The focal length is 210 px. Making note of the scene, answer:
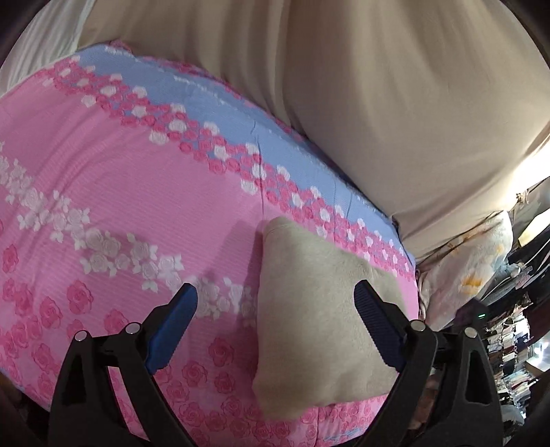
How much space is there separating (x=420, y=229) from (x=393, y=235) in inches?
4.45

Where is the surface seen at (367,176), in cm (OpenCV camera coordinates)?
(29.1, -15.4, 59.9)

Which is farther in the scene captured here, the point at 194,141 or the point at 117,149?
the point at 194,141

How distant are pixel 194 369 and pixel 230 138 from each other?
420mm

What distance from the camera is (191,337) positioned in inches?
8.30

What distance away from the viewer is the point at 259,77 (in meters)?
0.483

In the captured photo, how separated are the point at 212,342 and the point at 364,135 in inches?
21.91

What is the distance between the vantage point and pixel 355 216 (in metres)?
0.594

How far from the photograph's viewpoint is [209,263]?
0.269m

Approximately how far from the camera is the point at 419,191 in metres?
0.565

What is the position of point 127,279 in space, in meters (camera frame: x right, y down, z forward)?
(-0.167, 0.061, 0.193)

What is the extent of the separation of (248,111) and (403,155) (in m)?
0.445

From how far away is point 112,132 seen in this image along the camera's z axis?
0.814ft

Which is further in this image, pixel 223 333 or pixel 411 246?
pixel 411 246

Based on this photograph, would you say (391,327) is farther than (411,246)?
No

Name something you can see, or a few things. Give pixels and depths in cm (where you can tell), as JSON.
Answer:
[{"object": "pink floral bedspread", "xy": [120, 165], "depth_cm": 24.0}, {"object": "small beige knitted sweater", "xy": [309, 309]}, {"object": "blue band", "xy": [178, 89]}]

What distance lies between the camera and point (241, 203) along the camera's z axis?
0.354 meters

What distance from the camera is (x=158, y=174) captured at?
0.279m
